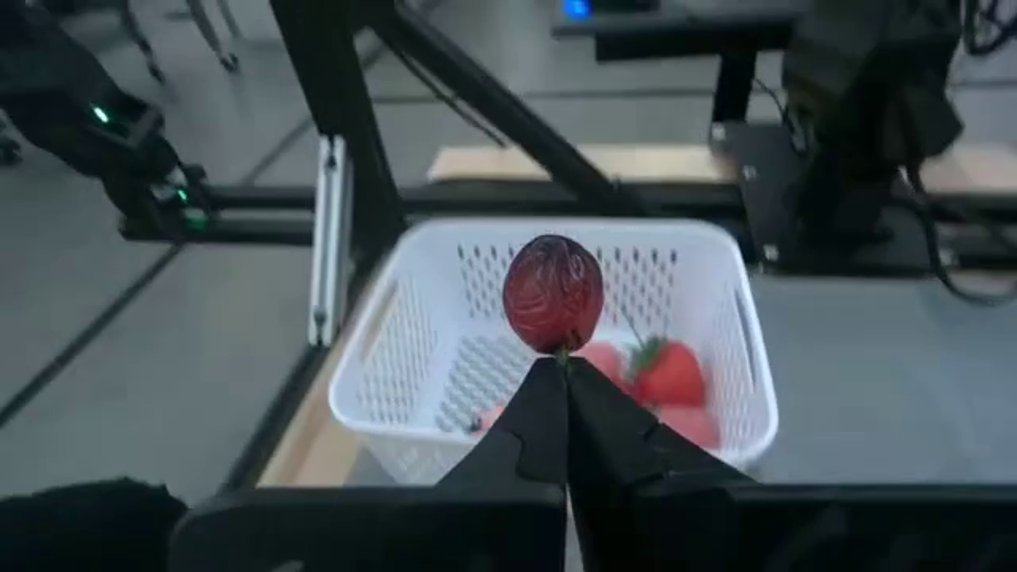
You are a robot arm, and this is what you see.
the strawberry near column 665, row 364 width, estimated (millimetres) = 36
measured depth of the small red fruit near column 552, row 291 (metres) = 0.112
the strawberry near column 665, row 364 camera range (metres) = 0.288
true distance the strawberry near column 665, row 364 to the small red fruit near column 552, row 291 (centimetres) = 19.7
